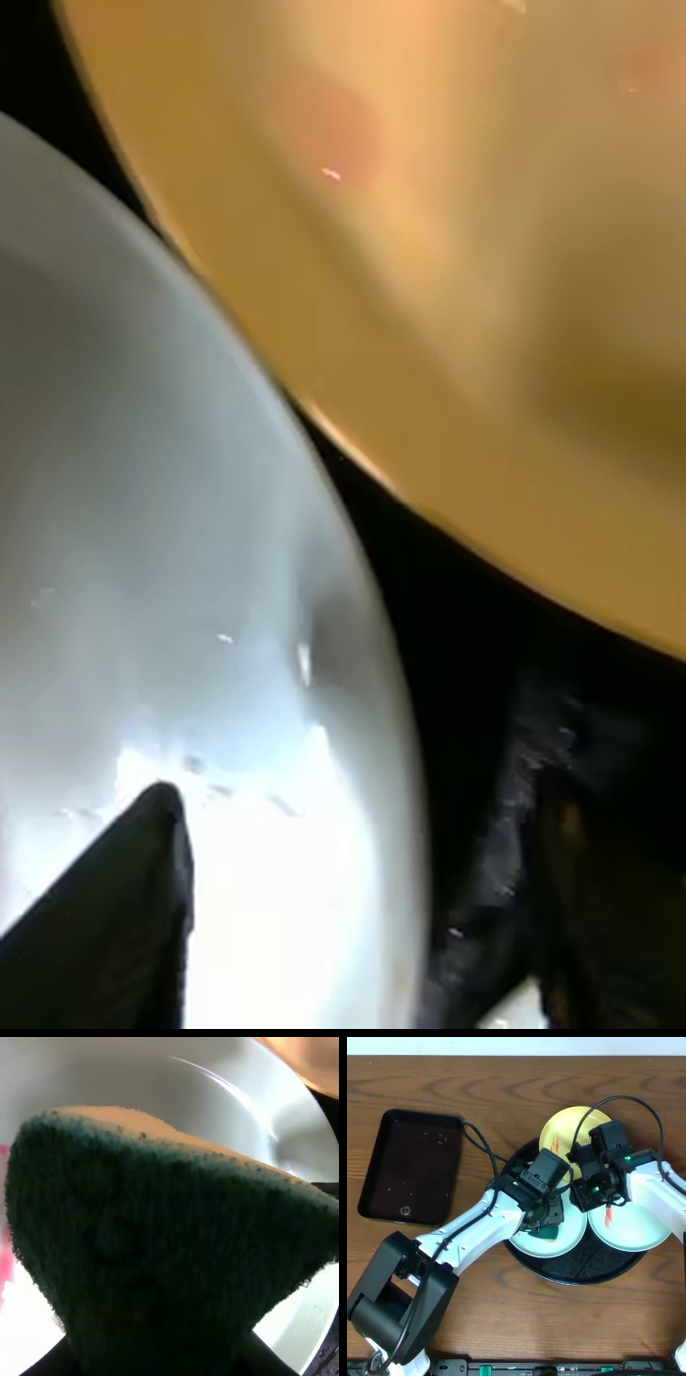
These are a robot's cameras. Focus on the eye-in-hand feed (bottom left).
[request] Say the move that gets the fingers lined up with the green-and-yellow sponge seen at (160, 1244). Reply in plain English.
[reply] Needs 0.1 cm to the right and 4.3 cm up to point at the green-and-yellow sponge seen at (160, 1244).
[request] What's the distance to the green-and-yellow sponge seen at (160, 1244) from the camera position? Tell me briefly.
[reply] Somewhere near 5.3 cm.
